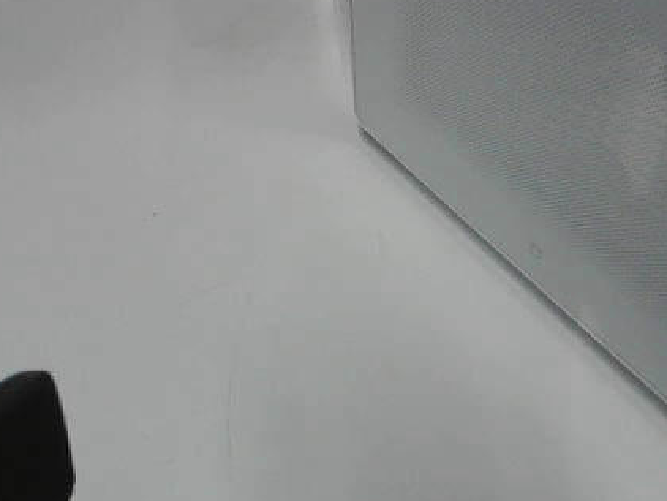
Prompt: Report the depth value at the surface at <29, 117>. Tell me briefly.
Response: The range from the camera to the surface at <29, 117> is 0.603 m.

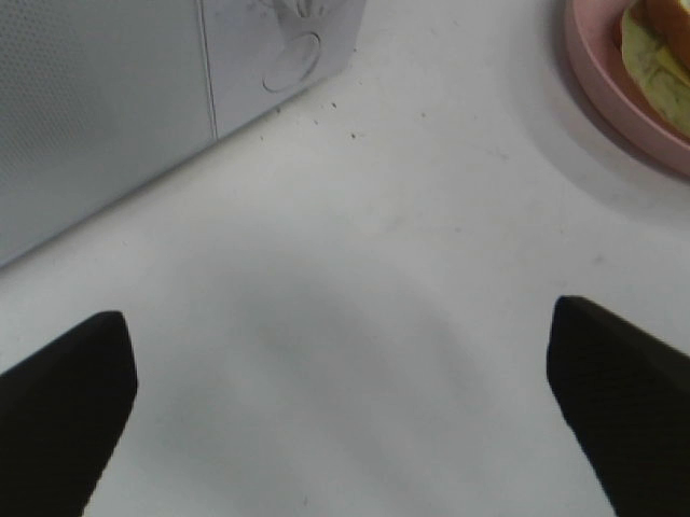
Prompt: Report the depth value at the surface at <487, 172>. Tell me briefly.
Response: The range from the camera to the surface at <487, 172> is 0.312 m.

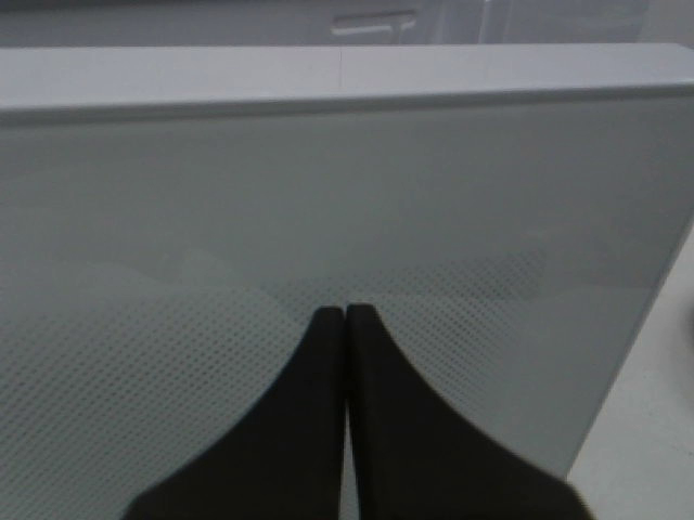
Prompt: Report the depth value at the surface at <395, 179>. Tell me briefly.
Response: The range from the camera to the surface at <395, 179> is 0.119 m.

